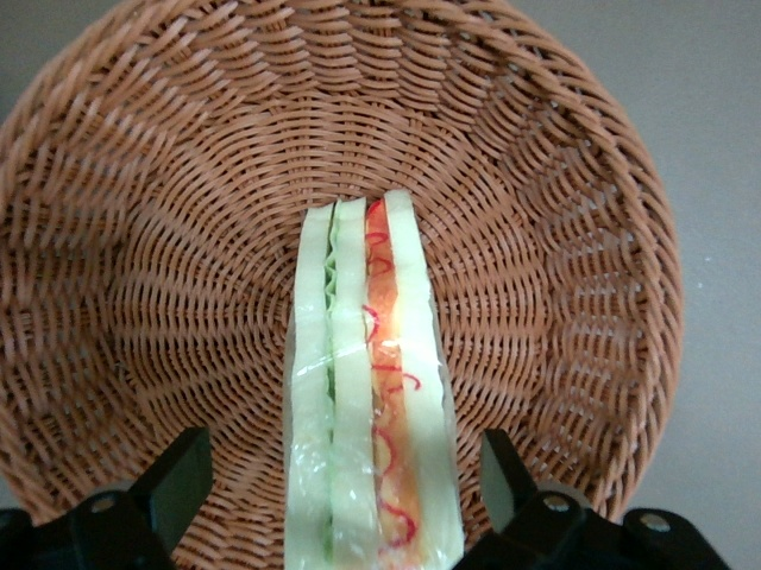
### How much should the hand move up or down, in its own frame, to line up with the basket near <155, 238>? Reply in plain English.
The up/down move of the end effector in its own frame that lines it up with the basket near <155, 238> is 2.7 in up.

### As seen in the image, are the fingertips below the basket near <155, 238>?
Yes.

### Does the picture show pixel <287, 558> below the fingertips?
Yes.

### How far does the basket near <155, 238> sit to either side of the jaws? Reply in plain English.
Seen from the wrist camera, the basket near <155, 238> is offset from the fingertips by 3.9 in left.

